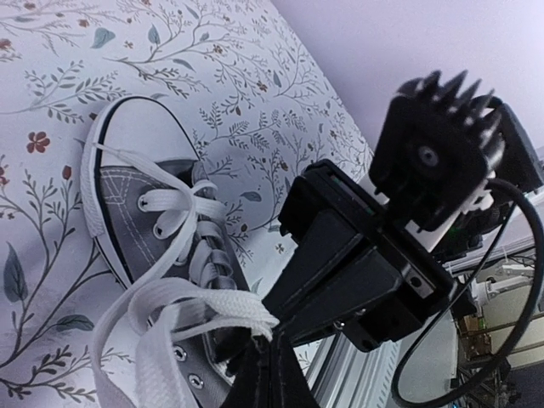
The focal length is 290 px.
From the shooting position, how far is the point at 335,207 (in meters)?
0.128

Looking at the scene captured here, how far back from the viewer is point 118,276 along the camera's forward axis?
0.147m

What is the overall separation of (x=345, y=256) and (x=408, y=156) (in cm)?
5.3

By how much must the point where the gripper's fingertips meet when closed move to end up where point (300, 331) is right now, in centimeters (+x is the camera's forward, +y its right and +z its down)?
(0.9, 1.2, -0.2)

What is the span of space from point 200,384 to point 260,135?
0.834 feet

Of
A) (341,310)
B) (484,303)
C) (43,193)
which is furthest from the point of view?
(484,303)

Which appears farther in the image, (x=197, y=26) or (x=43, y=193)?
(x=197, y=26)

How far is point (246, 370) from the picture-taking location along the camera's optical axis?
0.070 metres

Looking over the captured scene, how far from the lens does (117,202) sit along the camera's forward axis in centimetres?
13.5

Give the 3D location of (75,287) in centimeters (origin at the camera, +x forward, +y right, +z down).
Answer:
(13.4, -11.0, 5.0)

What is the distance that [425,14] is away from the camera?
437 mm

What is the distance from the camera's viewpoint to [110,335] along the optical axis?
0.453 feet

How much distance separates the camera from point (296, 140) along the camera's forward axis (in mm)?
366

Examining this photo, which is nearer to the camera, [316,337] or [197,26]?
[316,337]

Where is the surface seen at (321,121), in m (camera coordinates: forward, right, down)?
(0.451, 0.085, -0.127)

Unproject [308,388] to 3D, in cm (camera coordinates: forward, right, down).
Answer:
(6.2, 1.0, 4.7)

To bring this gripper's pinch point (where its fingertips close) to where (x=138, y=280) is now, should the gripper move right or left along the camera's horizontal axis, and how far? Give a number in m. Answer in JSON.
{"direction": "left", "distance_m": 0.062}

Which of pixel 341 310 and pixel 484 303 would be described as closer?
pixel 341 310

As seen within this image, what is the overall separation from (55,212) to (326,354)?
27.0cm

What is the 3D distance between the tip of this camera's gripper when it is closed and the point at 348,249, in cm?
5.1

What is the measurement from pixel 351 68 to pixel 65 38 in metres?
0.542

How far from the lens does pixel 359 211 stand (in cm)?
13.2

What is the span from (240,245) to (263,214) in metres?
0.046

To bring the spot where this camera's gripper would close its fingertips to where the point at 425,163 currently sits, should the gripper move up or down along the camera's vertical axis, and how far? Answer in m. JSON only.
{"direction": "up", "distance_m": 0.063}

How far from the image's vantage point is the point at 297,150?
0.360 meters

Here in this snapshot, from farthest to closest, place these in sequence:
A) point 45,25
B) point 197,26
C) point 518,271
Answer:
point 518,271
point 197,26
point 45,25
